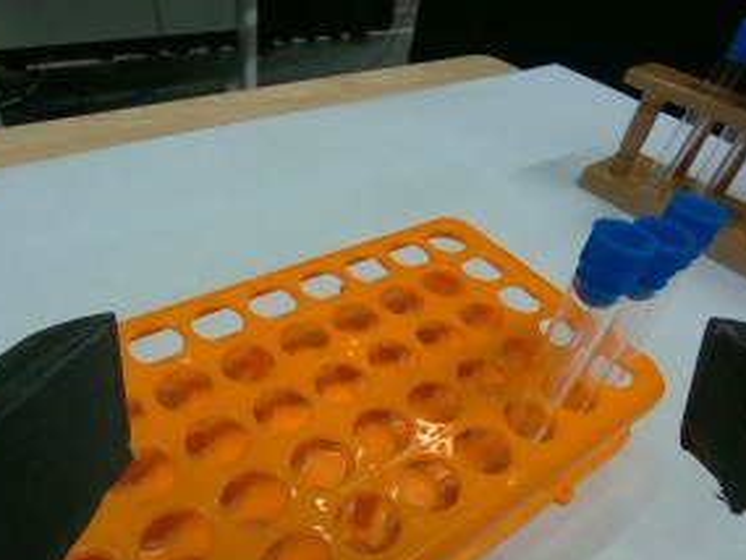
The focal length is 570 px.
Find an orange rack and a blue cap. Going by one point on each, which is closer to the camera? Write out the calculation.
Orange rack: pixel (336, 472), depth ~ 16.9 cm
Blue cap: pixel (619, 249), depth ~ 13.7 cm
Depths: 13.7 < 16.9
Closer: blue cap
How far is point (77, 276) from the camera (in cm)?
28.4
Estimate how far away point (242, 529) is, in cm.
15.0
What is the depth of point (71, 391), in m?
0.07
